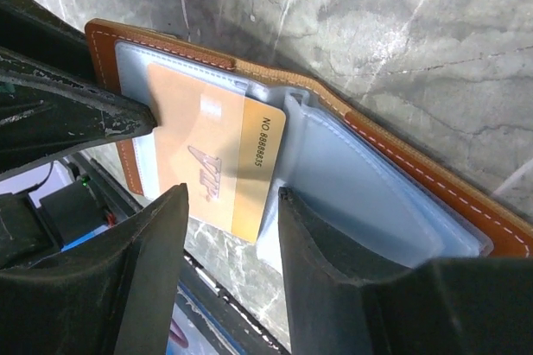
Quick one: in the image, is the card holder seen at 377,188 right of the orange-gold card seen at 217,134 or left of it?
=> Right.
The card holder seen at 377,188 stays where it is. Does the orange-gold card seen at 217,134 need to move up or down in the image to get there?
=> Down.
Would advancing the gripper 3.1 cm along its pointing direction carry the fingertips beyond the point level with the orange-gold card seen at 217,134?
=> Yes.
